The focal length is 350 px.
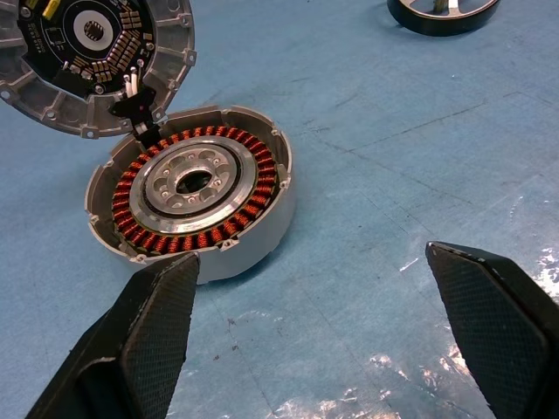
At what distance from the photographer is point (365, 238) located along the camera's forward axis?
0.17 meters

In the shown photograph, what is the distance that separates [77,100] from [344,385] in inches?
6.85

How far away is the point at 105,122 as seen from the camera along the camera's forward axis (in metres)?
0.17

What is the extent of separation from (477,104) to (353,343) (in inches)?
6.59

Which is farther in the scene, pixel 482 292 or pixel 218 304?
pixel 218 304

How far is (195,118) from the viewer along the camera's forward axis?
19.4 centimetres

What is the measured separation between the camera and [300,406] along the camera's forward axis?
0.12 meters

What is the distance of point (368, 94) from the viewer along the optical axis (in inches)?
9.16

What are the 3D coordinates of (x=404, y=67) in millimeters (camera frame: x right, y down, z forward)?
(90, -105, 245)

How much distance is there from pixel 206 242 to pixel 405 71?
0.627 feet

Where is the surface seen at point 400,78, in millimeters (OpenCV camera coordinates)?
(84, -93, 238)

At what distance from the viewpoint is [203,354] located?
13.7 cm

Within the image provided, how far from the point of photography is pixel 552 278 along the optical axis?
0.14m

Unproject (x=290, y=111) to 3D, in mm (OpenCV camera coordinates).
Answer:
(7, -68, 232)

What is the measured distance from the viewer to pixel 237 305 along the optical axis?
0.15 m

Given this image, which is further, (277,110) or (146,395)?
(277,110)

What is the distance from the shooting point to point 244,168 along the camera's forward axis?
0.17 metres

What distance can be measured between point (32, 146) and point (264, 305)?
0.20m

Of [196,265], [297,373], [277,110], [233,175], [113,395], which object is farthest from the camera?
[277,110]

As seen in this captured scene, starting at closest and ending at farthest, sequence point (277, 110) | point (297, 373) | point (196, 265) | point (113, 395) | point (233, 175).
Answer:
point (113, 395) < point (196, 265) < point (297, 373) < point (233, 175) < point (277, 110)

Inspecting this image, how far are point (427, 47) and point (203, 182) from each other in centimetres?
20.5

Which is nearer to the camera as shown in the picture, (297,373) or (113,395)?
(113,395)

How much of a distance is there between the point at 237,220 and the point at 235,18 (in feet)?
0.86
